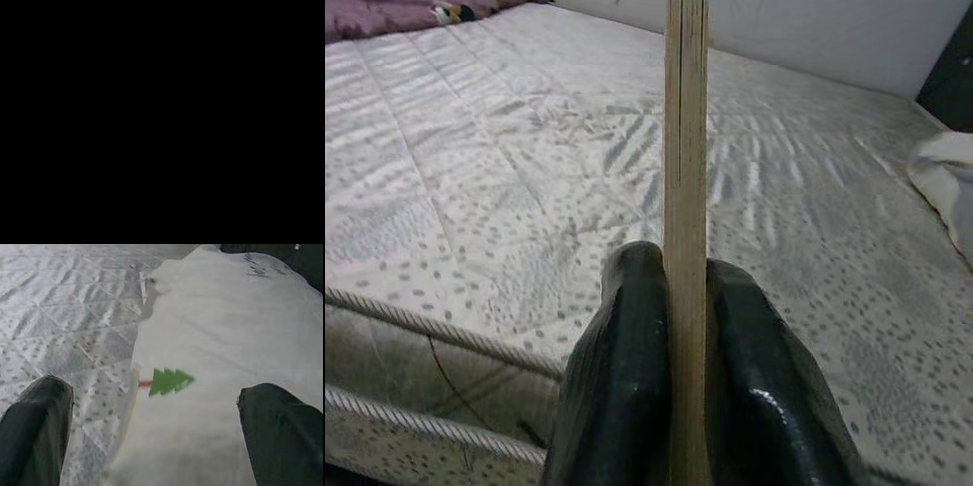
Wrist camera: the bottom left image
| sensor-to-small green tree label located at x=171, y=381 distance | 32.3 centimetres |
| camera range to the spot at pixel x=260, y=355 | 32.6 centimetres |
| the spot at pixel x=34, y=431 z distance from camera | 6.6 centimetres |
| measured depth of the spot at pixel x=300, y=333 | 35.5 centimetres |
| farther target (the spot at pixel x=38, y=386, the spot at pixel x=160, y=467) | The spot at pixel x=160, y=467 |
| lens-to-spot at pixel x=138, y=471 distance | 28.6 centimetres |
| the spot at pixel x=228, y=360 z-depth | 32.5 centimetres |
| distance between the spot at pixel x=300, y=333 and the small green tree label located at x=171, y=381 | 15.0 centimetres |
